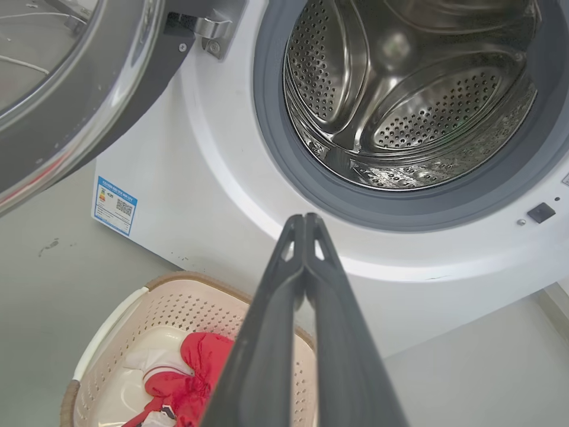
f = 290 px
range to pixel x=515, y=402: 798 mm
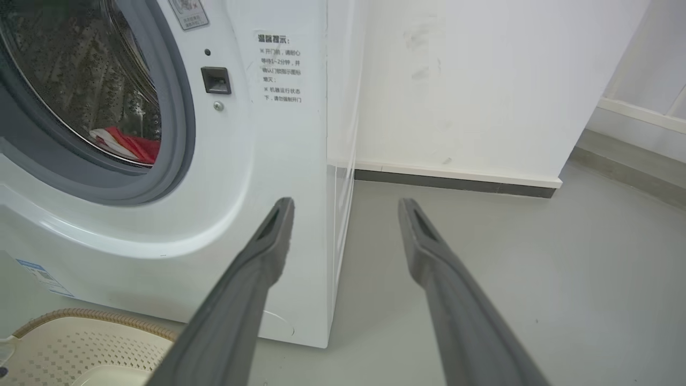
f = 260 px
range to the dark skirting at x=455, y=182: 893 mm
